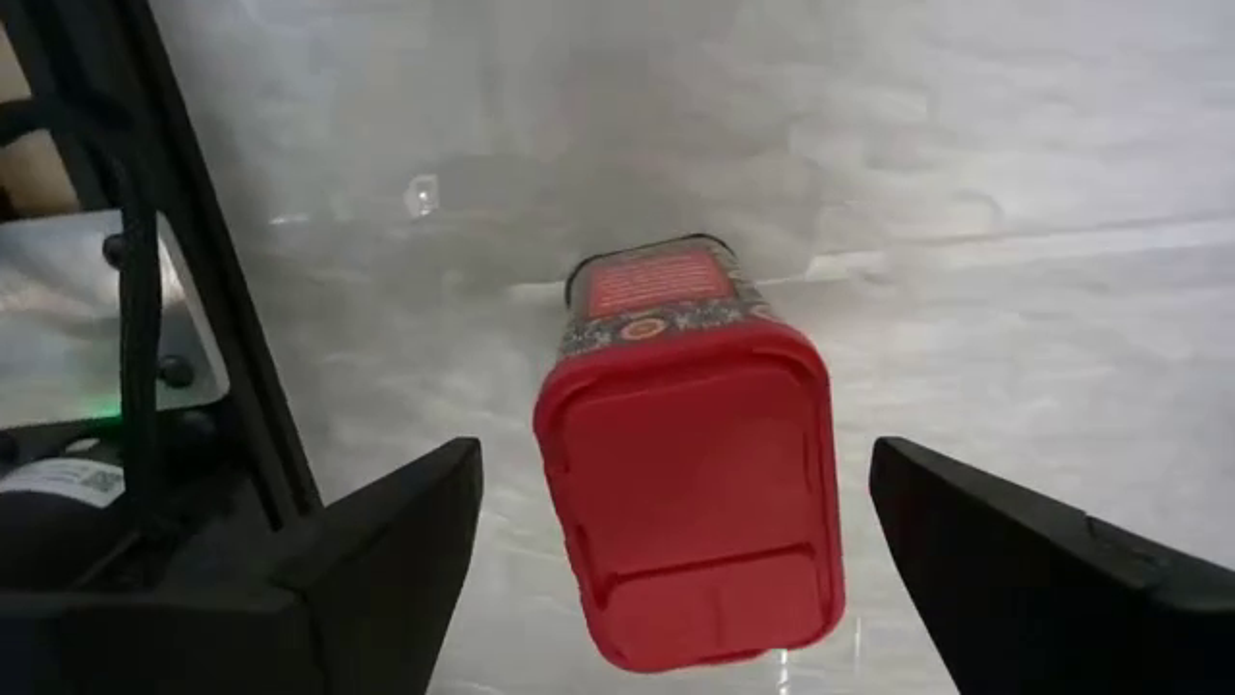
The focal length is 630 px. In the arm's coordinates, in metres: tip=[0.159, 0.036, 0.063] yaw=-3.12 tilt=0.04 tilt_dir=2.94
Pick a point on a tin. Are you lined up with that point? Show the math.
Tin: pixel (689, 470)
Going straight down, the gripper lands at: (680, 462)
Offset right in the image ≈ 0.001 m
Offset up in the image ≈ 0.001 m
Image right, in the arm's axes = (cos(yaw), sin(yaw)) = (cos(-3.12), sin(-3.12)) = (-1.000, -0.022)
Image up, in the arm's axes = (-sin(yaw), cos(yaw)) = (0.022, -1.000)
Move = offset right · image right + offset up · image up = 0.001 · (-1.000, -0.022) + 0.001 · (0.022, -1.000) = (-0.001, -0.001) m
Target = tip + move = (0.159, 0.036) + (-0.001, -0.001) = (0.158, 0.035) m
Distance to move = √((-0.001)² + (-0.001)²) = 0.001 m
Lined up (within 0.02 m)? 0.001 < 0.02, so yes
